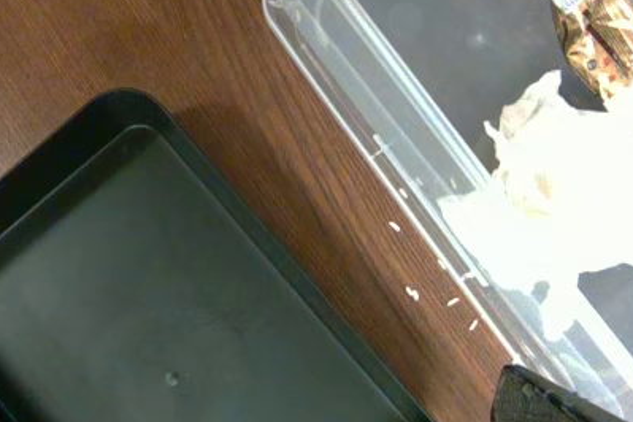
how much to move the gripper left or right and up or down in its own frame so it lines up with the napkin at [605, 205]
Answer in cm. To line the gripper up with the napkin at [605, 205] in its own frame, it should move 18.6 centimeters right and 4.0 centimeters down.
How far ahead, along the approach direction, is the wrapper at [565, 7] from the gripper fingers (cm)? Close to 21.5 centimeters.
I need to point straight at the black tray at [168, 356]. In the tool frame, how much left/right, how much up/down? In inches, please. It's 1.8 inches left and 5.1 inches down in the gripper's frame.
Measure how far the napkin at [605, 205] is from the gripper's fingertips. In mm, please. Close to 255 millimeters.
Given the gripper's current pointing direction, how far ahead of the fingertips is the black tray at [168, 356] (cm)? 15.6 centimeters more.
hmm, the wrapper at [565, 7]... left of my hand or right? Right for the wrapper at [565, 7].
